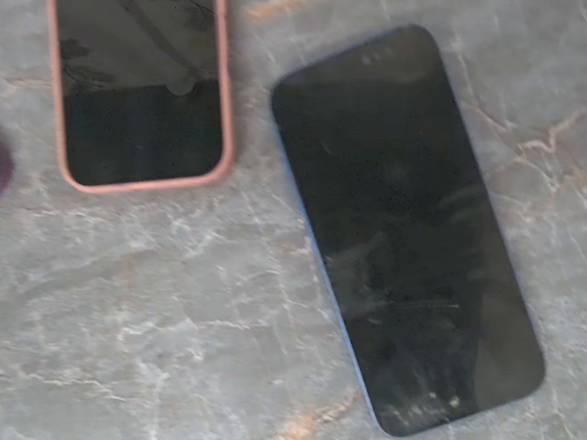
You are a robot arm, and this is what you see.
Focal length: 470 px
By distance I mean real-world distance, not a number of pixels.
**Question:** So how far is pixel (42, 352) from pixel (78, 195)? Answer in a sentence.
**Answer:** They're about 2.7 inches apart.

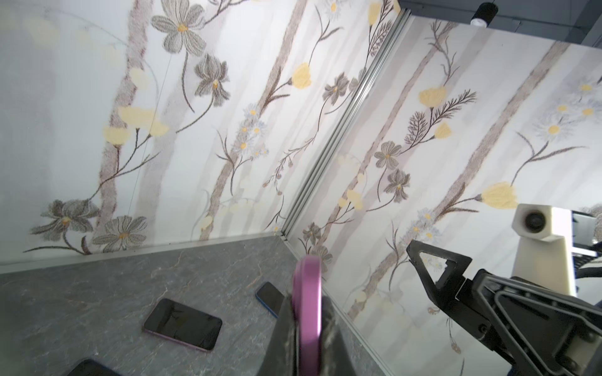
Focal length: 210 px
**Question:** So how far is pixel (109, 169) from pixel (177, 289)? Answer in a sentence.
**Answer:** They're about 11.7 inches apart.

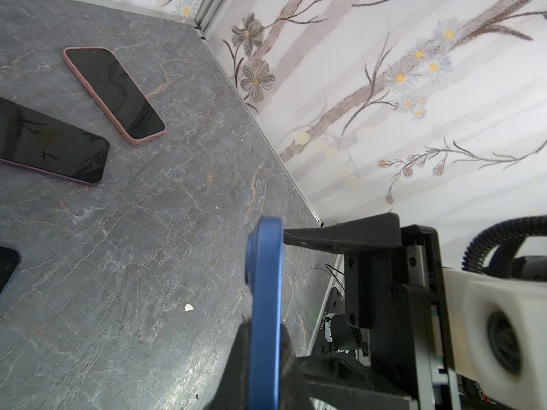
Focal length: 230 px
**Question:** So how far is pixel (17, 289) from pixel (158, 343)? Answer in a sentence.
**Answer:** They're about 5.7 inches apart.

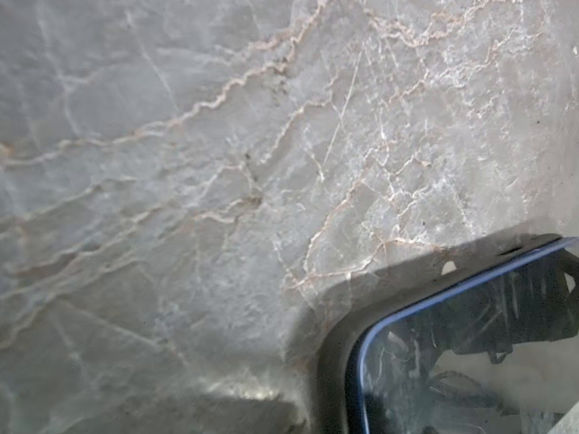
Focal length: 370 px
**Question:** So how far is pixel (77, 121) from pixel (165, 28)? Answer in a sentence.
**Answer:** They're about 1.0 inches apart.

